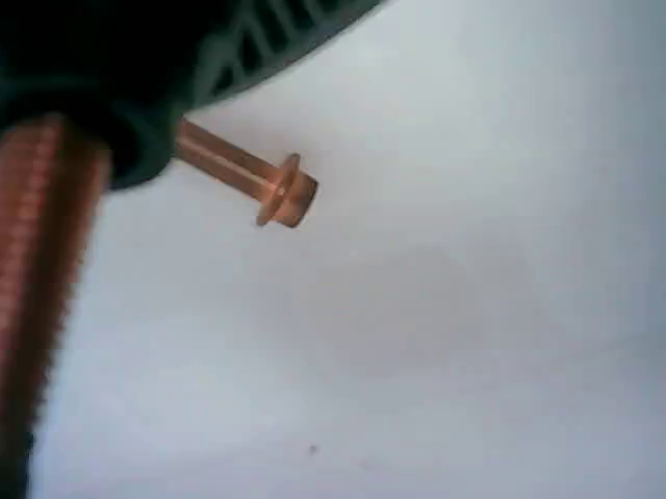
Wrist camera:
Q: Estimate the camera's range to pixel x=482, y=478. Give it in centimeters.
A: 22.7cm
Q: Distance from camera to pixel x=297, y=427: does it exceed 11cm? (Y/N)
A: Y
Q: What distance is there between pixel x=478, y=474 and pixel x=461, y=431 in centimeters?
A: 2.0cm
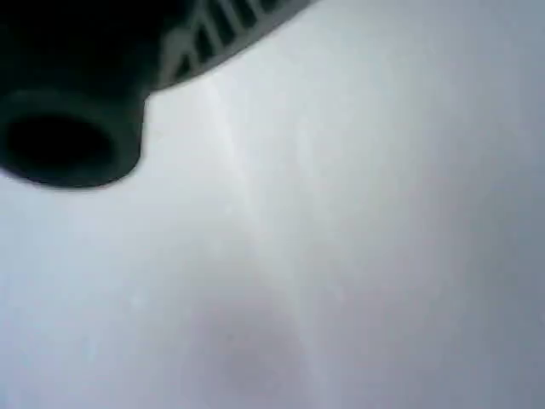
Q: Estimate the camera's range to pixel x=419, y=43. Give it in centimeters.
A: 19.8cm
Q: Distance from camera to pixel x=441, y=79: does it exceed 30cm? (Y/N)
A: N
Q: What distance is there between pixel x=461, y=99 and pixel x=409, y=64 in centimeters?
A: 3.3cm
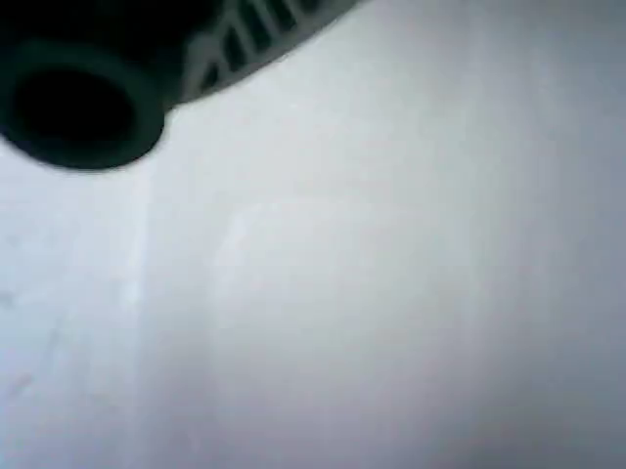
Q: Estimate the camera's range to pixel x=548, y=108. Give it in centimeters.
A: 20.1cm
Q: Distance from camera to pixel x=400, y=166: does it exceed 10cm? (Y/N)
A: Y
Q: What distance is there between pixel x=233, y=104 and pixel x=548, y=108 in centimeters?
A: 14.2cm
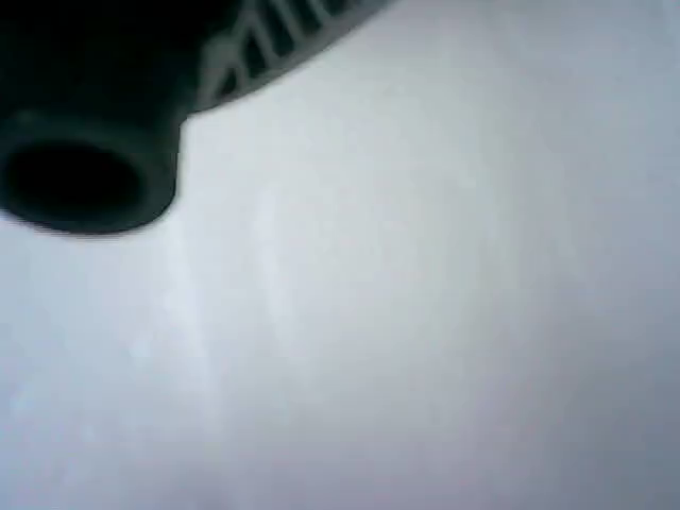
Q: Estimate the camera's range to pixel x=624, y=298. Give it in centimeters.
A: 22.2cm
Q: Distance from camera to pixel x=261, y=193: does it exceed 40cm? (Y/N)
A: N
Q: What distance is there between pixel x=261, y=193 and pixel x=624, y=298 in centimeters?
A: 17.2cm
